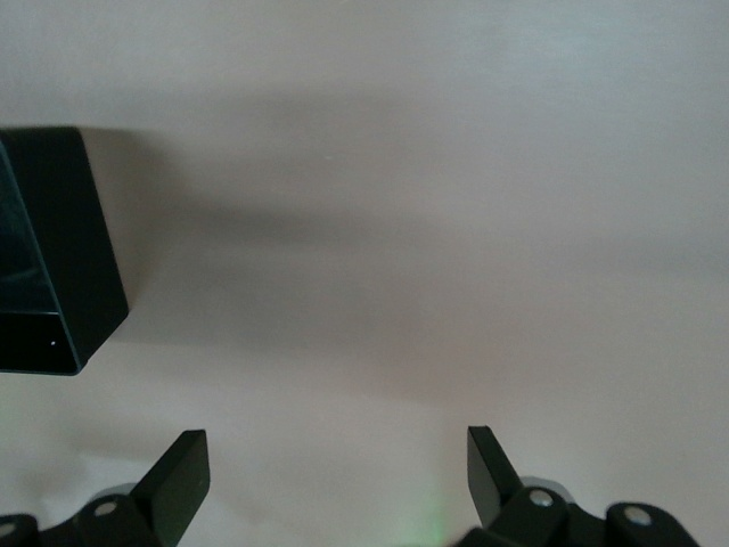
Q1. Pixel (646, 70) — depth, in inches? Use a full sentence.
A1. The camera sees pixel (646, 70) at a depth of 14.1 in.

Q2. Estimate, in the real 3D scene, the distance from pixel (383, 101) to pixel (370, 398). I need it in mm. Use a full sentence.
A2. The distance of pixel (383, 101) from pixel (370, 398) is about 335 mm.

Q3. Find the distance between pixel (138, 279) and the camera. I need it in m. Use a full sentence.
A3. In camera coordinates, pixel (138, 279) has a depth of 0.502 m.

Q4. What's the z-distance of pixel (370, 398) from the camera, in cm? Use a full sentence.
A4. Pixel (370, 398) lies at roughly 53.5 cm from the camera.

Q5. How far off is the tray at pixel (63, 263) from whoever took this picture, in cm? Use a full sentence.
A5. Relative to the camera, the tray at pixel (63, 263) sits at a depth of 41.3 cm.

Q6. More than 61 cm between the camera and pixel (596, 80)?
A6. No

